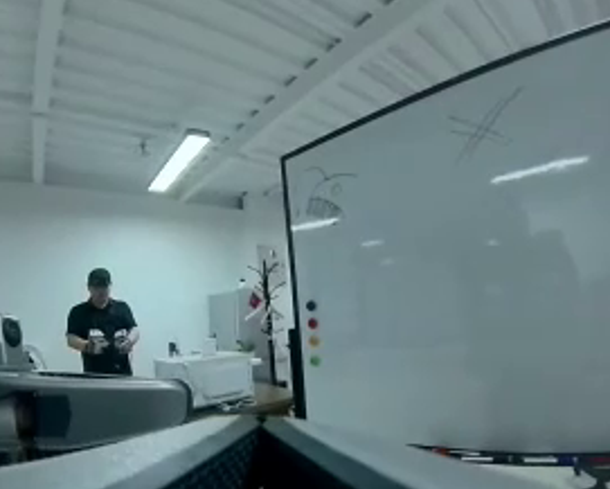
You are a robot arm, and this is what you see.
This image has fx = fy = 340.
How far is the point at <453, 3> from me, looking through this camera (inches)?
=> 72.4
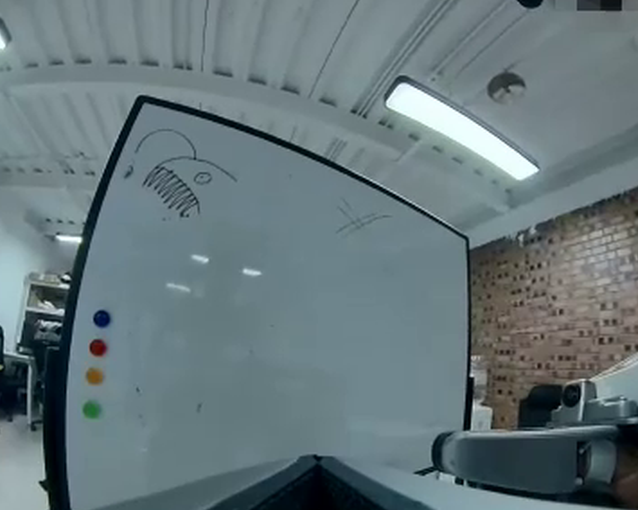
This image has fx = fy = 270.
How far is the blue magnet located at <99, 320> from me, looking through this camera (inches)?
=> 15.7
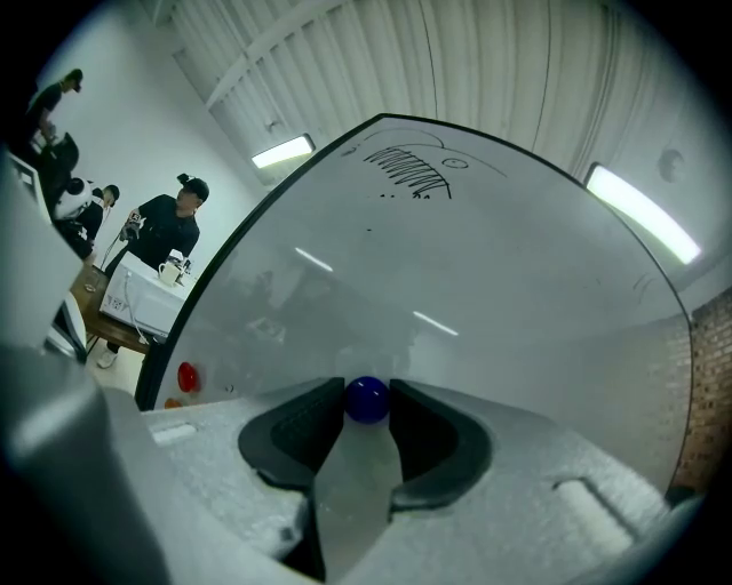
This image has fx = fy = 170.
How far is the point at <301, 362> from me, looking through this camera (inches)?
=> 4.3
